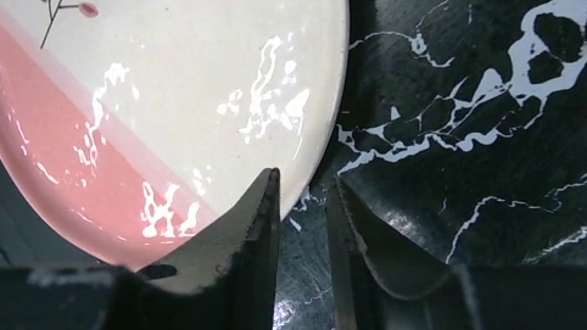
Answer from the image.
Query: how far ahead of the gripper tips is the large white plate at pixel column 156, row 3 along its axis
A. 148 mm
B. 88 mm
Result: B.
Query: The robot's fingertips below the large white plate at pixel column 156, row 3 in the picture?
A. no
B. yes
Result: B.
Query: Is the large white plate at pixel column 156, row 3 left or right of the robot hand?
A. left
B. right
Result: A.
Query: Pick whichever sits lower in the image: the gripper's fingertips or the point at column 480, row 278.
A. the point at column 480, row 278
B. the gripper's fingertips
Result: A.
